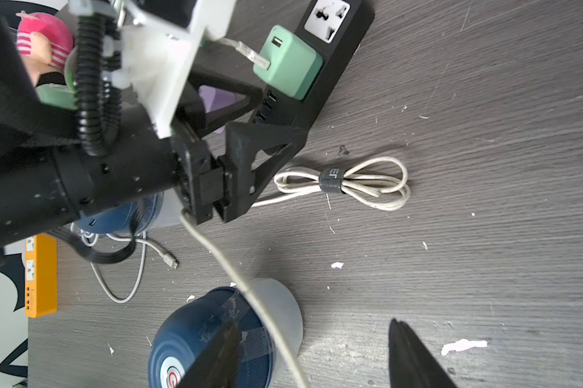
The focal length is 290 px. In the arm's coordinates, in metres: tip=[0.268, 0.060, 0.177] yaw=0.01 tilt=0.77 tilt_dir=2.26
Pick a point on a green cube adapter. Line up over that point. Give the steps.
Green cube adapter: pixel (291, 72)
Where the gripper would land: (426, 256)
Error right in the picture ≈ -0.085 m
Error up in the picture ≈ 0.136 m
Picture right, in the arm's axes = (cos(yaw), sin(yaw)) = (cos(0.01), sin(0.01)) = (1.000, 0.010)
Picture up, in the arm's axes = (-sin(yaw), cos(yaw)) = (-0.010, 1.000)
Move = error right × picture right + error up × picture up = -0.085 × (1.000, 0.010) + 0.136 × (-0.010, 1.000) = (-0.086, 0.135) m
New position = tip + move = (0.268, 0.060) + (-0.086, 0.135) = (0.182, 0.195) m
Length of the move = √((-0.086)² + 0.135²) = 0.160 m
Lined up before moving (within 0.02 m)? 0.160 ≥ 0.02, so no
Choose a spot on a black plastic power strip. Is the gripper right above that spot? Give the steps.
Black plastic power strip: pixel (279, 110)
Where the gripper would land: (426, 256)
Error right in the picture ≈ -0.114 m
Error up in the picture ≈ 0.116 m
Picture right, in the arm's axes = (cos(yaw), sin(yaw)) = (cos(0.01), sin(0.01)) = (1.000, 0.010)
Picture up, in the arm's axes = (-sin(yaw), cos(yaw)) = (-0.010, 1.000)
Move = error right × picture right + error up × picture up = -0.114 × (1.000, 0.010) + 0.116 × (-0.010, 1.000) = (-0.115, 0.115) m
New position = tip + move = (0.268, 0.060) + (-0.115, 0.115) = (0.153, 0.175) m
Length of the move = √((-0.115)² + 0.115²) = 0.163 m
Lined up (within 0.02 m)? 0.163 ≥ 0.02, so no
